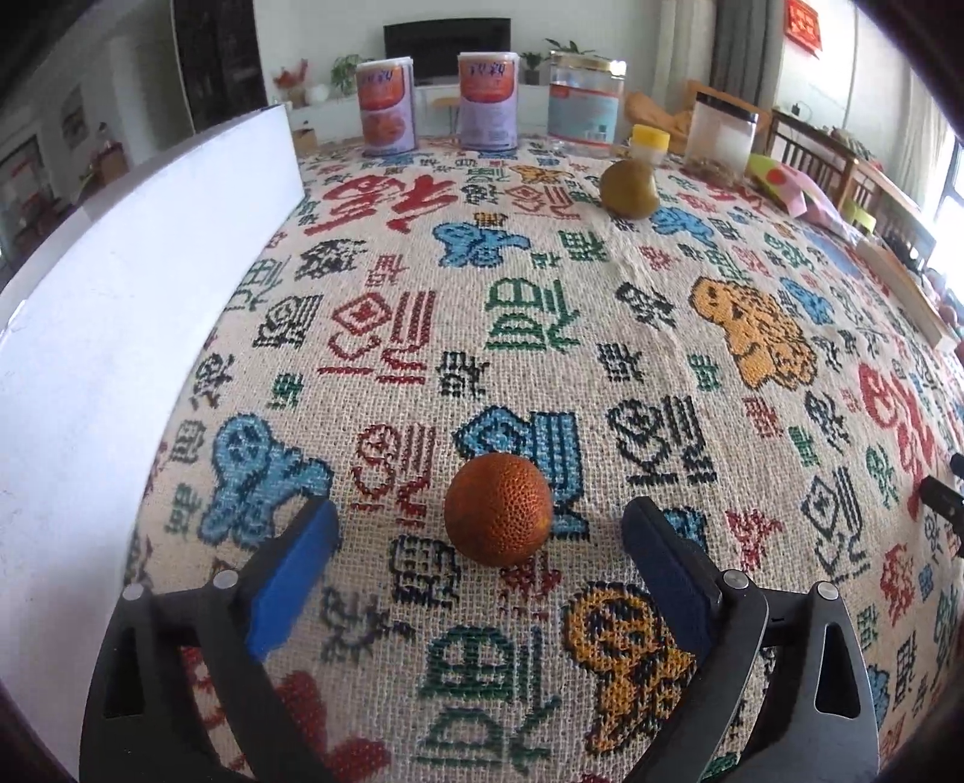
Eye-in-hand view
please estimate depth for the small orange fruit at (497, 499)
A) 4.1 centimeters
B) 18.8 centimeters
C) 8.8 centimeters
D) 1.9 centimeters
C) 8.8 centimeters
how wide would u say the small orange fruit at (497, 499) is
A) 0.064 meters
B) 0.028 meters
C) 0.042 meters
B) 0.028 meters
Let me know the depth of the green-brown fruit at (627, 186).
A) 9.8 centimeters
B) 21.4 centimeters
B) 21.4 centimeters
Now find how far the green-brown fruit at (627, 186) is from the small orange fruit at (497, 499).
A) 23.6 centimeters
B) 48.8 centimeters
A) 23.6 centimeters
